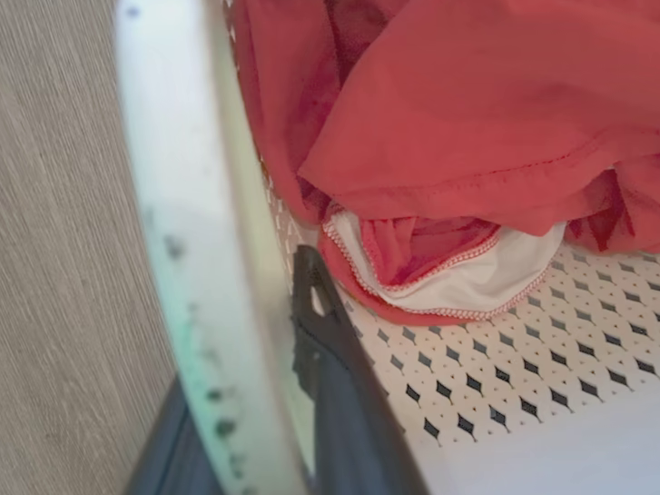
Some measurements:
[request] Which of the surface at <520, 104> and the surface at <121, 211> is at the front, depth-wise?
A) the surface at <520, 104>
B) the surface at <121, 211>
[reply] A)
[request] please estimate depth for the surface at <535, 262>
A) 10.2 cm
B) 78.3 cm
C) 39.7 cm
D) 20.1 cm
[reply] D)
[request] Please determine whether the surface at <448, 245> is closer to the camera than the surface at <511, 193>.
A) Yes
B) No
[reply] B)
